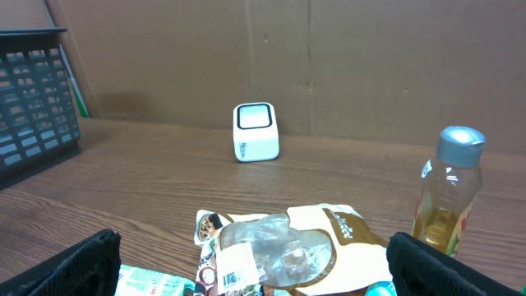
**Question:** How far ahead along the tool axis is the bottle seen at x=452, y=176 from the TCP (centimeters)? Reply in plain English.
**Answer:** Something like 13.8 centimeters.

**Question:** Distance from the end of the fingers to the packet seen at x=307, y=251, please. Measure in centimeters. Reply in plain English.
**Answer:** Around 21.3 centimeters to the packet seen at x=307, y=251.

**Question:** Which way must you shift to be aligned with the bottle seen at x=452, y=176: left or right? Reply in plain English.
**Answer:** I'm going with right.

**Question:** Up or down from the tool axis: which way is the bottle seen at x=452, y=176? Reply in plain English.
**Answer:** It's down in the gripper's frame.

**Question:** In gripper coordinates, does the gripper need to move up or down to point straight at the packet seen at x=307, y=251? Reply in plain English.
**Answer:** Shift down.

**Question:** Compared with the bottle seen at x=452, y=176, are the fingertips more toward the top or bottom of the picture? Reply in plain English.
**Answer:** The fingertips are closer to the bottom edge than the bottle seen at x=452, y=176.

